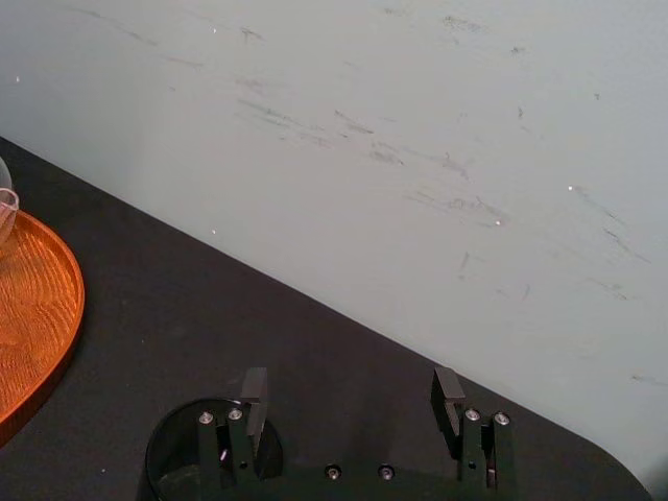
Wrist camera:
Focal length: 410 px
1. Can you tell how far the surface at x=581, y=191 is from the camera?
About 34.1 cm from the camera.
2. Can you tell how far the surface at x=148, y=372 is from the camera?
About 28.6 cm from the camera.
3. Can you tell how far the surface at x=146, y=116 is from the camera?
About 43.8 cm from the camera.
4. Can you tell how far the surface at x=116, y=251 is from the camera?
About 39.0 cm from the camera.
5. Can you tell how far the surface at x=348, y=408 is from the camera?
About 32.3 cm from the camera.
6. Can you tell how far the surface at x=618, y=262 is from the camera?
About 35.1 cm from the camera.
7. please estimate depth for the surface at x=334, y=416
The surface at x=334, y=416 sits about 31.1 cm away.
